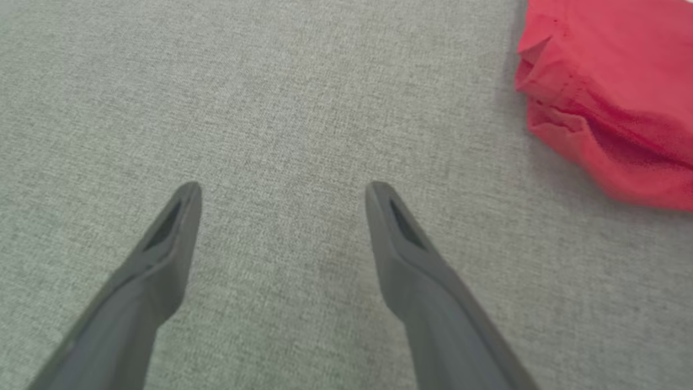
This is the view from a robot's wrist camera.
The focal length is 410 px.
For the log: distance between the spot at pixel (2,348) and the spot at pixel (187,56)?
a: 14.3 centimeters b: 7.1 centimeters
a: 14.3 centimeters
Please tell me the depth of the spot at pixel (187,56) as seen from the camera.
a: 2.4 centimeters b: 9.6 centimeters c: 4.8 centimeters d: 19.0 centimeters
d: 19.0 centimeters
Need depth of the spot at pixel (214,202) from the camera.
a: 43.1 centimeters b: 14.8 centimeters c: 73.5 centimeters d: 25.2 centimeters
b: 14.8 centimeters
